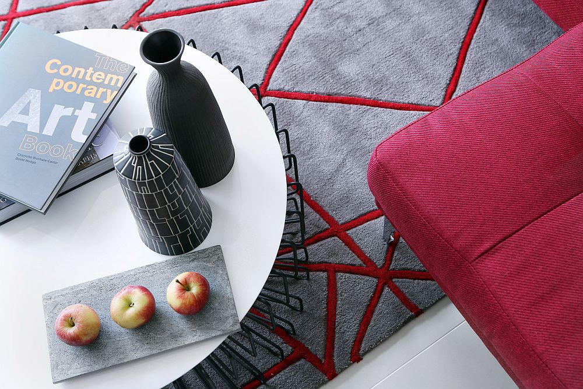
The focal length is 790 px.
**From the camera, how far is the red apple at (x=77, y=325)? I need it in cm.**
It's roughly 117.9 cm from the lens.

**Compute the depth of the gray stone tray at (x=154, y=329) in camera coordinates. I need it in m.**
It's 1.212 m away.

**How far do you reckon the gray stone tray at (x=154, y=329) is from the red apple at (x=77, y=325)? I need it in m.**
Best guess: 0.115 m.

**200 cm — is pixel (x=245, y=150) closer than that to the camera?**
Yep

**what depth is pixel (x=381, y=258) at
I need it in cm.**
Close to 171.6 cm.

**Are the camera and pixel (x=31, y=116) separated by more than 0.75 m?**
Yep

